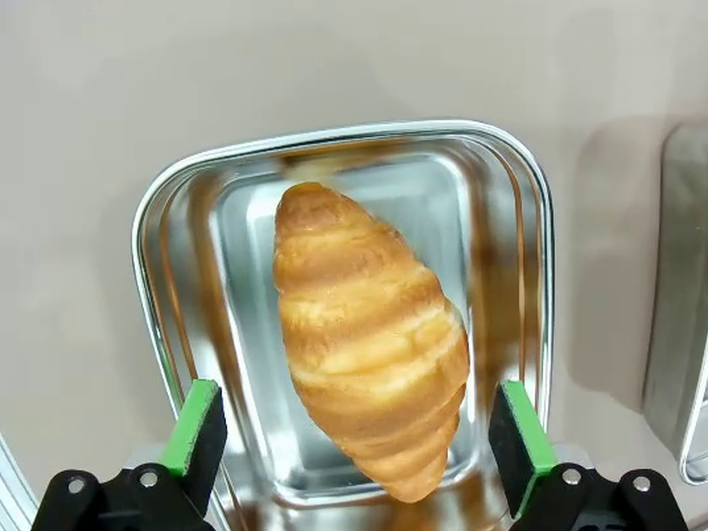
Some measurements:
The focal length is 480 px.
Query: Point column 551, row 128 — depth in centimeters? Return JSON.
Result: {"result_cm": 18.5}
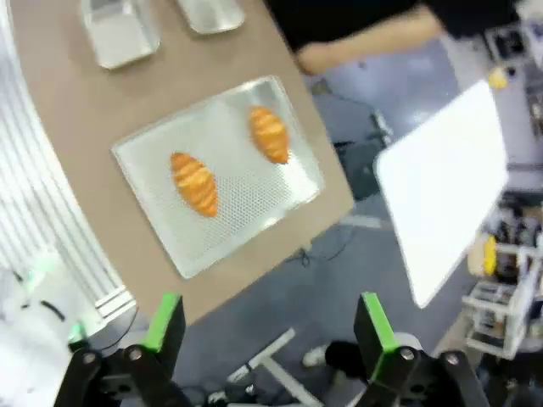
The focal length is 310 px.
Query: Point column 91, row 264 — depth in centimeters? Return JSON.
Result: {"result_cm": 63.6}
